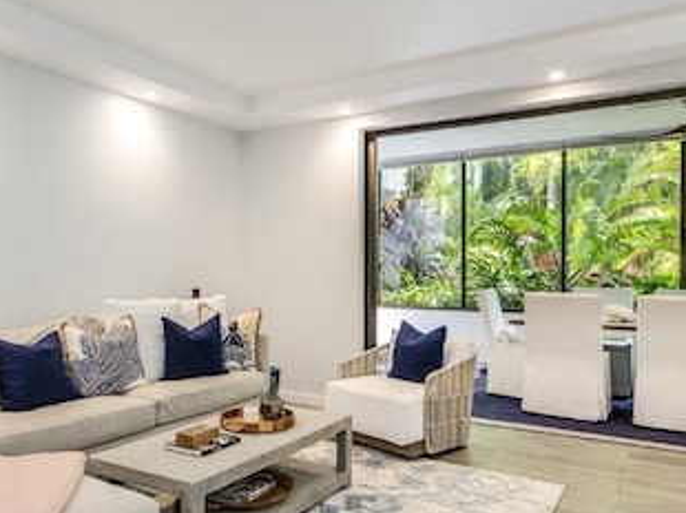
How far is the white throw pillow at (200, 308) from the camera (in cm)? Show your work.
Edges: (179, 312), (229, 309)
Physical size ≈ 37.0 cm
Size in the image = √((229 - 179)² + (312 - 309)²) = 50 px
Focal length ≈ 600 px
Distance = focal length × physical size / size in the image = 600 × 37.0 / 50 = 444.0 cm
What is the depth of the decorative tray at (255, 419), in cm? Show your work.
Edges: (219, 420), (295, 420)
Physical size ≈ 37.7 cm
Size in the image = 295 - 219 = 76 px
Distance = focal length × physical size / size in the image = 600 × 37.7 / 76 = 297.6 cm
